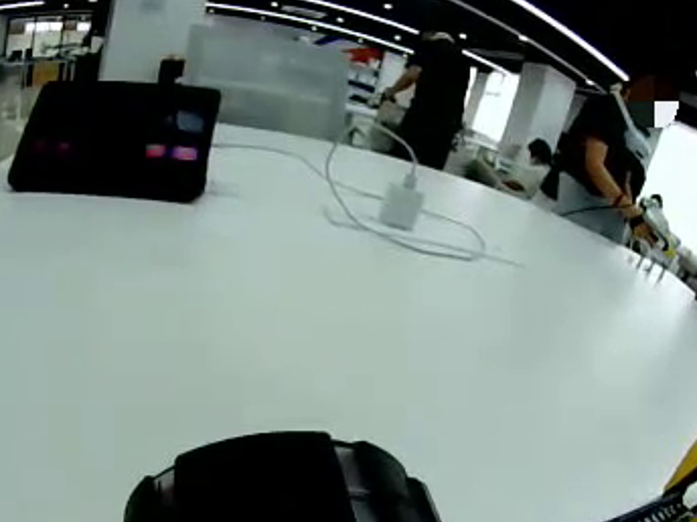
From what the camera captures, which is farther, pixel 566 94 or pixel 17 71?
pixel 566 94

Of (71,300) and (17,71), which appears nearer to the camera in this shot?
(71,300)

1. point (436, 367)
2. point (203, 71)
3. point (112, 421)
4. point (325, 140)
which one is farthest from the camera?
point (325, 140)

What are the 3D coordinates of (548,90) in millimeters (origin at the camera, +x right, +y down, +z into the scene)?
(2997, -2678, 5613)

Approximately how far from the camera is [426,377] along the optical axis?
0.903 ft

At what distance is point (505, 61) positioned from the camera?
20.215 ft

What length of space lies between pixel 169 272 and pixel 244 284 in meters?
0.06

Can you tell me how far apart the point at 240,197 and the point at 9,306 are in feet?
1.04

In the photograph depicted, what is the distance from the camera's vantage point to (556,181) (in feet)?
4.82

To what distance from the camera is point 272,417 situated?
0.667ft

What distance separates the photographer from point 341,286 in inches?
14.07

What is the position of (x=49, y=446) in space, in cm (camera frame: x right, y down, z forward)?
(-13.1, 7.6, 14.1)

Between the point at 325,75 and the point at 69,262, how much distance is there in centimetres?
103.8

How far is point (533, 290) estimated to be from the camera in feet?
1.70

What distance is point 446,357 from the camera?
0.31 metres

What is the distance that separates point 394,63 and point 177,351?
6844mm

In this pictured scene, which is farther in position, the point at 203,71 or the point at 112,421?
the point at 203,71

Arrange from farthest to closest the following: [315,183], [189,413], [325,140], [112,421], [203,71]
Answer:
[325,140] > [203,71] > [315,183] > [189,413] > [112,421]

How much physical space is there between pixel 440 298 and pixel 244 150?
0.51m

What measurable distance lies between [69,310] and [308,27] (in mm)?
6942

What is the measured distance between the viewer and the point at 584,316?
1.657ft

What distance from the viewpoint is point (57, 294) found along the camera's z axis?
239 millimetres

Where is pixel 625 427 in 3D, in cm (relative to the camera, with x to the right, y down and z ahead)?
(24.3, 12.6, 29.3)
